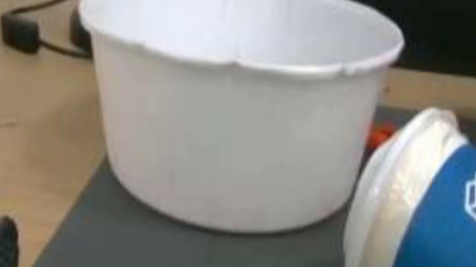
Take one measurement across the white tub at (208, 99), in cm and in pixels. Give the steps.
Actual span ≈ 18.0 cm
Endpoints: (97, 83), (371, 124)
Apparent span = √((371 - 97)² + (124 - 83)²) = 277 px
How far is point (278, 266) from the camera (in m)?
0.345
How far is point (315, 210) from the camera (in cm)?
37.8
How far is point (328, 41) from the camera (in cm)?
47.9
